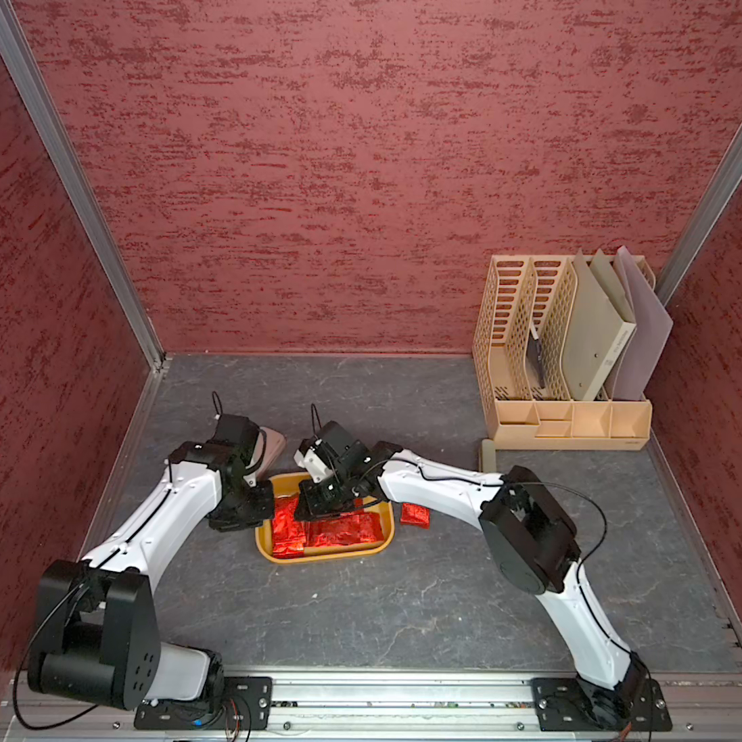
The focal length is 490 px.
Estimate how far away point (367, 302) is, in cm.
114.9
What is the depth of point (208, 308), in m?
1.162
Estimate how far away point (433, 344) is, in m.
1.254
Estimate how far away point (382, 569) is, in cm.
89.7
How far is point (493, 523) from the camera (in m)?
0.542
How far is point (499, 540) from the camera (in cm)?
55.2
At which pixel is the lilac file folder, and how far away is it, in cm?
(636, 373), 102.6 cm
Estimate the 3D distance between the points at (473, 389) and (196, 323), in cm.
69.1
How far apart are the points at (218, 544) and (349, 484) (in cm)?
33.7
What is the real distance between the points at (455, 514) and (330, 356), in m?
0.715
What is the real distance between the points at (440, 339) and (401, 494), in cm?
64.0
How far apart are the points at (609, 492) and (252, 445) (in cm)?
73.1
